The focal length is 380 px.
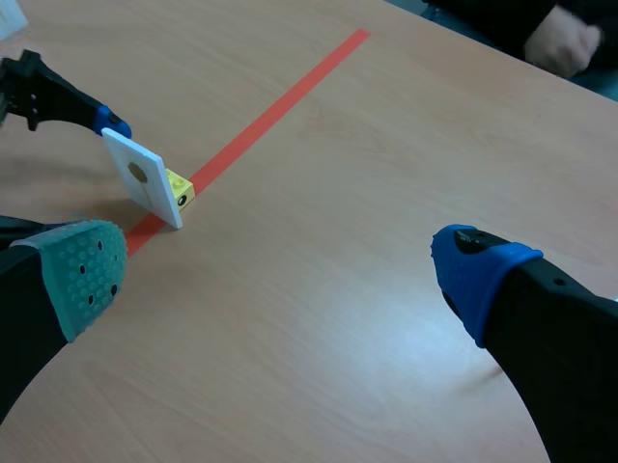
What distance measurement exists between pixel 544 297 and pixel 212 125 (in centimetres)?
39.8

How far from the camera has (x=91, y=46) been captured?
46.0cm

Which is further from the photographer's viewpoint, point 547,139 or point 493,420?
point 547,139

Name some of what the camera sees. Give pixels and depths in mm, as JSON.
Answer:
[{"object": "card", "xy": [140, 177], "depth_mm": 309}]

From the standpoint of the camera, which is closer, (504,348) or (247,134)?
(504,348)

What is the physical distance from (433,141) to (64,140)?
0.398 metres

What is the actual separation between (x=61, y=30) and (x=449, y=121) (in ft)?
1.634

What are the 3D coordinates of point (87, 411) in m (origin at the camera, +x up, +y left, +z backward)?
(-0.130, 0.162, -0.266)

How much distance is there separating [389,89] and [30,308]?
0.468 metres

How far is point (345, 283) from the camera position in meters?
0.336

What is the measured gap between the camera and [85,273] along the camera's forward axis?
91 mm

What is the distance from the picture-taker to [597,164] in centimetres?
44.2

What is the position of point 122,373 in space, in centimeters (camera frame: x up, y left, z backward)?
(-10.8, 14.5, -28.0)

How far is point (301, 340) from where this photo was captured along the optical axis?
0.306 metres

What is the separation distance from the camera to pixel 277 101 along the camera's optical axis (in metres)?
0.444

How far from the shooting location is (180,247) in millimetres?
338

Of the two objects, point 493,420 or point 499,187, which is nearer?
point 493,420

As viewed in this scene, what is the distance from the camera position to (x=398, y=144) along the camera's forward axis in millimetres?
427
